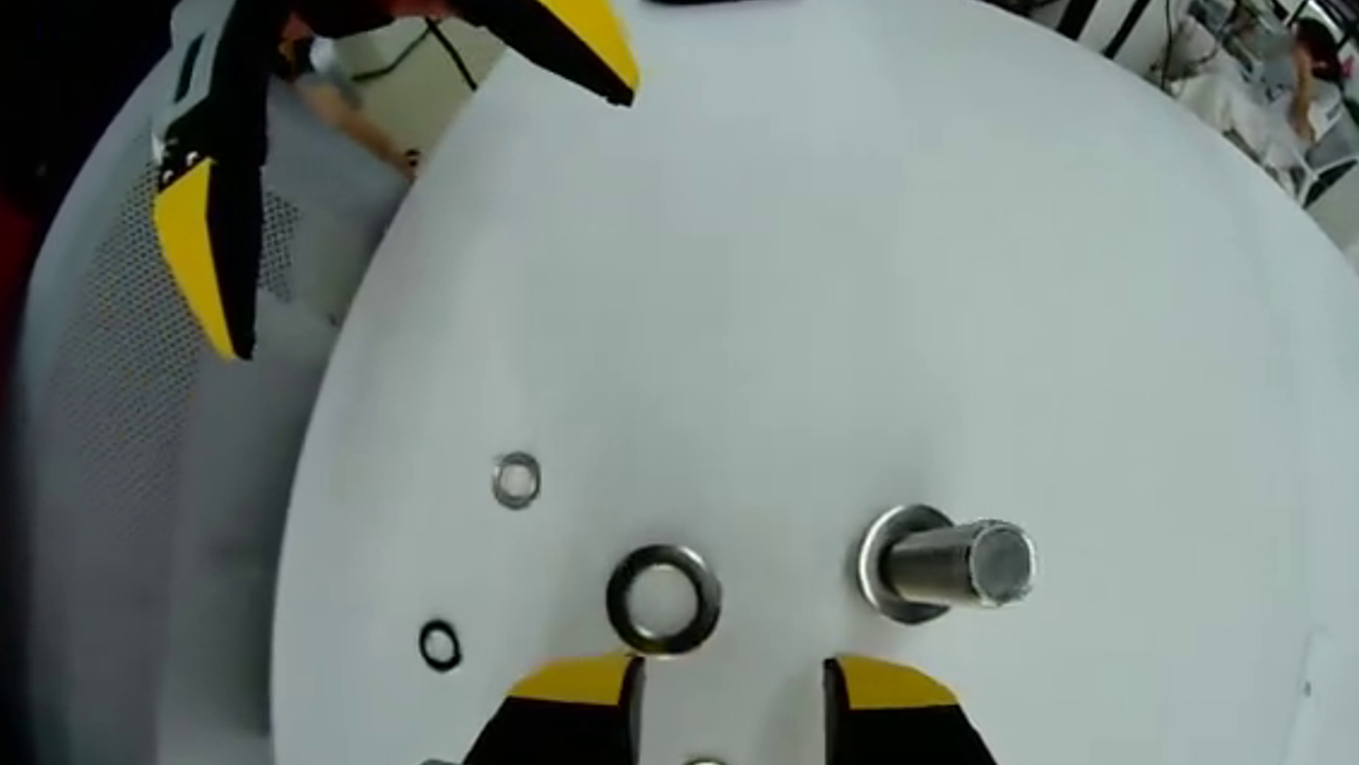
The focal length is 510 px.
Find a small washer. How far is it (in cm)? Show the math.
Position in the image: (655, 556)
Endpoints: (607, 600), (720, 600)
Span in pixels = 720 - 607 = 113 px
Actual span ~ 3.5 cm
Depth = focal length * actual span / span in pixels = 510 * 3.5 / 113 = 15.8 cm
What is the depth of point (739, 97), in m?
0.207
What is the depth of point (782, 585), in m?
0.153
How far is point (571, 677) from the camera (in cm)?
8.8
